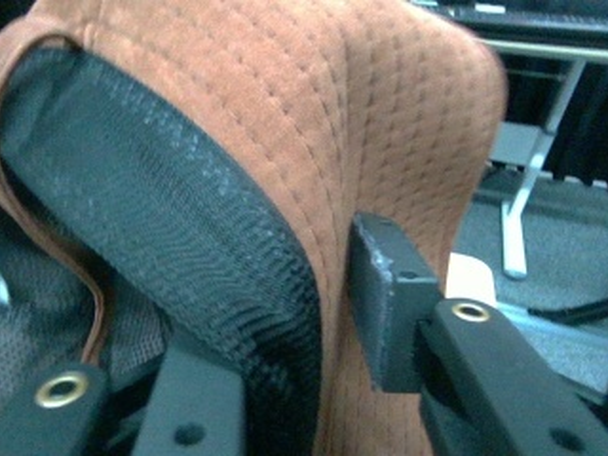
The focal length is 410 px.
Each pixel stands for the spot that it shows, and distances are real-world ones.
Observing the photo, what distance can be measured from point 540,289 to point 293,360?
1.544 metres

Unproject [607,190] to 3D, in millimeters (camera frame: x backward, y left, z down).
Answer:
(-2005, -1404, -173)

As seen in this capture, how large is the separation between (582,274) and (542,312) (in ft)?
1.034

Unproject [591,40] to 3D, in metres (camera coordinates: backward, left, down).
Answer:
(-0.946, -0.631, -0.412)

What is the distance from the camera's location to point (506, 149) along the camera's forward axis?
162.2 centimetres

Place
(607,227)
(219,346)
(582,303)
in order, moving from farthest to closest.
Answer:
(607,227) → (582,303) → (219,346)

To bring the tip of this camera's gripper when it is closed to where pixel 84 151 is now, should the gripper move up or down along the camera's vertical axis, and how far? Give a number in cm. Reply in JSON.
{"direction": "up", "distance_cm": 2.1}

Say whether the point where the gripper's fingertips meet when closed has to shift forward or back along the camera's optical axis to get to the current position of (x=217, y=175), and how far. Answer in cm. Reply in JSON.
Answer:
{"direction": "back", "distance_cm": 4.4}

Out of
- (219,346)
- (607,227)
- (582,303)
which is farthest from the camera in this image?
(607,227)

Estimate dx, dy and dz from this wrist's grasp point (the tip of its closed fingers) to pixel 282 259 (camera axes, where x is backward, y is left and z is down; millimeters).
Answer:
(44, 5, -1)

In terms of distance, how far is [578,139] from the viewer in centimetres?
192.8

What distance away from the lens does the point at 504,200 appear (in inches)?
72.48

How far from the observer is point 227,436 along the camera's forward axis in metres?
0.051

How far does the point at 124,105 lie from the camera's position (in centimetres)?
7.3

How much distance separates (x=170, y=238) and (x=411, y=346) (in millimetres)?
48

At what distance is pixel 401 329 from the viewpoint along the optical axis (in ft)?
0.256

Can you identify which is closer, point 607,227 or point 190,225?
point 190,225

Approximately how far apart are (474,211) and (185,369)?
185.5 centimetres

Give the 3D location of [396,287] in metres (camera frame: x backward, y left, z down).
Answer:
(-0.078, -0.017, 0.011)

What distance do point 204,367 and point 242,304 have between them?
11mm

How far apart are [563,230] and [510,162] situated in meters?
0.350

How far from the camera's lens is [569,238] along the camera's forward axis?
5.433ft

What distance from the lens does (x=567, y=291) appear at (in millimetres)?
1398

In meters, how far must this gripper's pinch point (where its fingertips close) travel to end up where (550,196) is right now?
2.124

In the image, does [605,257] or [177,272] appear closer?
[177,272]

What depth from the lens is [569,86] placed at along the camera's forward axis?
1.401m

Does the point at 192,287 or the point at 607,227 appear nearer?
the point at 192,287
